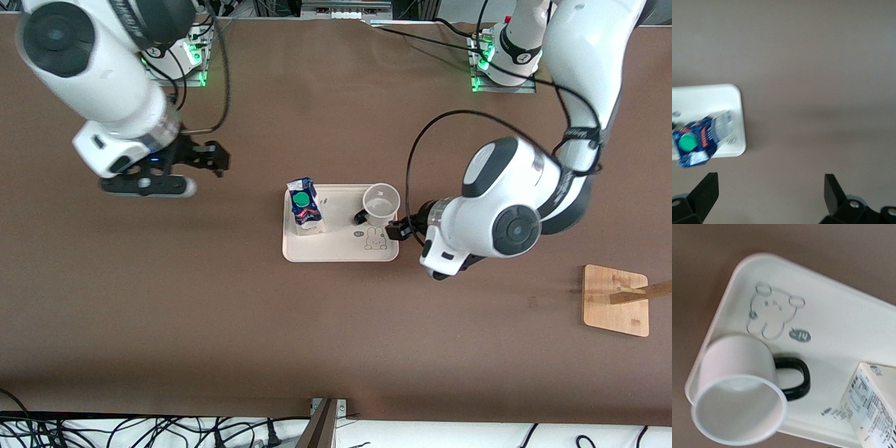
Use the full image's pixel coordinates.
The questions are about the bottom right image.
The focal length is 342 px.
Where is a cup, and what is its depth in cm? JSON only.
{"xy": [739, 400], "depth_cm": 43.0}
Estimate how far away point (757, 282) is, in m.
0.366
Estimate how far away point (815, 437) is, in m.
0.479
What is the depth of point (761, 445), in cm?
49.1
